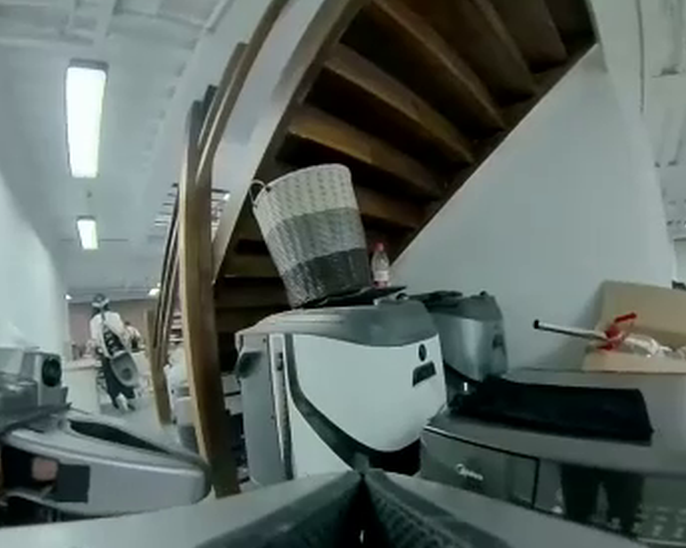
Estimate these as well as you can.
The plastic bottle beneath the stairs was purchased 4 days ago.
### Give the depth of the spot at pixel column 587, row 194 relative to the camera.
The spot at pixel column 587, row 194 sits about 54.0 inches away.

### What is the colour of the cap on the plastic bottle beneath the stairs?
The cap of the bottle is red.

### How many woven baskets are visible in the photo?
There is one woven basket visible.

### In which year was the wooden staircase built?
Cannot be determined from the photo.

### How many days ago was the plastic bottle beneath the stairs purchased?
The plastic bottle was purchased 4 days ago.

### How far is the spot at pixel column 585, row 457 from me, looking through this camera?
Close to 10.4 inches.

### The spot at pixel column 387, row 224 and the spot at pixel column 541, row 475: which of them is farther from the lens?
The spot at pixel column 387, row 224, by depth.

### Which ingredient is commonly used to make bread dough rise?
Yeast.

